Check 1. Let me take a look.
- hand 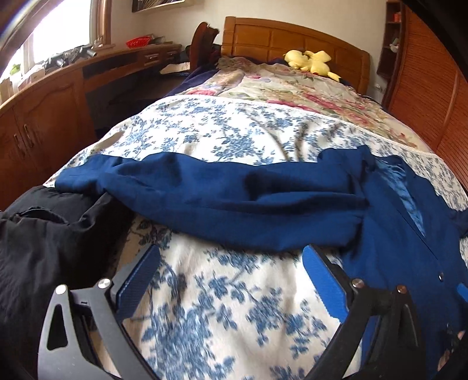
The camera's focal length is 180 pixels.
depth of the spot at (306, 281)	156 mm
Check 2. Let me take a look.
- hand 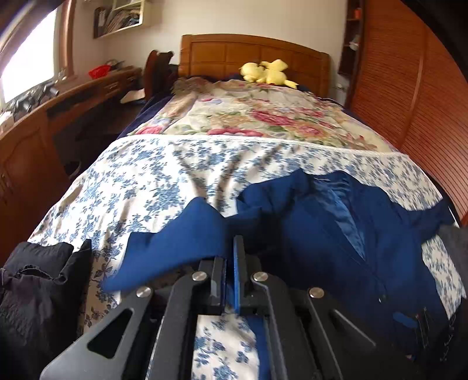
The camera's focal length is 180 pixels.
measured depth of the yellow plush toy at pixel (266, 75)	1240 mm
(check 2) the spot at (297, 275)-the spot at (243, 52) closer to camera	The spot at (297, 275)
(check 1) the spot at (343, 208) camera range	191 mm
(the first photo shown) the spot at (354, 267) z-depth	154 mm
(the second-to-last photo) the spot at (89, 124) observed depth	628 mm
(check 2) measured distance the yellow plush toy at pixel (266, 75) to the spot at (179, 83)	709 mm
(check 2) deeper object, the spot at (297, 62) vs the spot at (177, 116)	The spot at (297, 62)
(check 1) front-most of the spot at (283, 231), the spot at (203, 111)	The spot at (283, 231)
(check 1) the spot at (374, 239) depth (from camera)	166 mm
